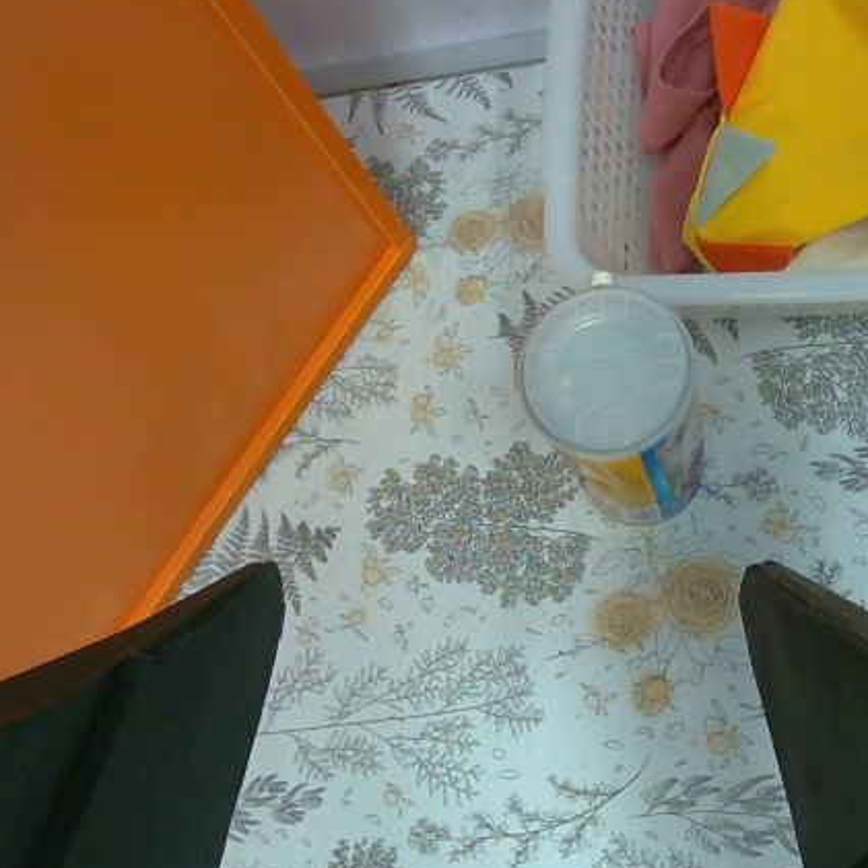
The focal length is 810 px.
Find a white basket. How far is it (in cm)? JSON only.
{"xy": [598, 170], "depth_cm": 38.8}
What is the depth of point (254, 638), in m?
0.133
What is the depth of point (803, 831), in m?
0.120
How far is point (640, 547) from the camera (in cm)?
41.8
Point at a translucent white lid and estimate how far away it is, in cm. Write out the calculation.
Location: (607, 359)
Opposite edges: (520, 371), (691, 371)
Size in the image = 691 - 520 = 171 px
Actual size ≈ 6.3 cm
Depth = focal length × actual size / size in the image = 810 × 6.3 / 171 = 29.8 cm
